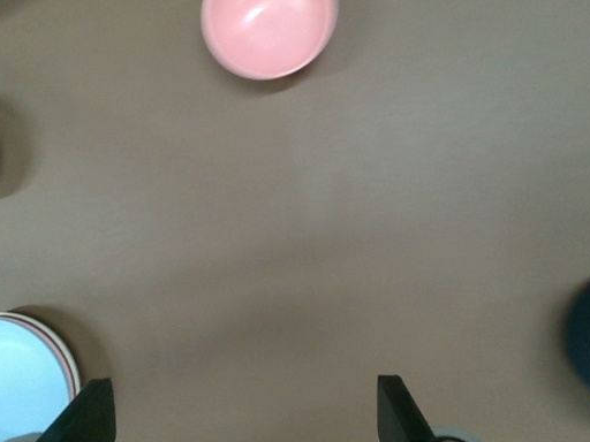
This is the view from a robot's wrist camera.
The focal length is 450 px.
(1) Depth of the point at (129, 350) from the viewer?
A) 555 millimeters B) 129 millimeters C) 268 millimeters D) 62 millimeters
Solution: A)
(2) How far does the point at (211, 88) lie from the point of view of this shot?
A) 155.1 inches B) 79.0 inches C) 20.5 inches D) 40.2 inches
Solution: C)
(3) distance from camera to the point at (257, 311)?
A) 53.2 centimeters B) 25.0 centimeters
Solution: A)
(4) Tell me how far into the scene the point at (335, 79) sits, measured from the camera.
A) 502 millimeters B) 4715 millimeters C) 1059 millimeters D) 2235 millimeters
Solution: A)
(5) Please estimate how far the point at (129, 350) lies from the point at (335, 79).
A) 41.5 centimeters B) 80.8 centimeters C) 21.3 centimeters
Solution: A)
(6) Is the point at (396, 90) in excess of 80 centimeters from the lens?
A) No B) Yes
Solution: A)
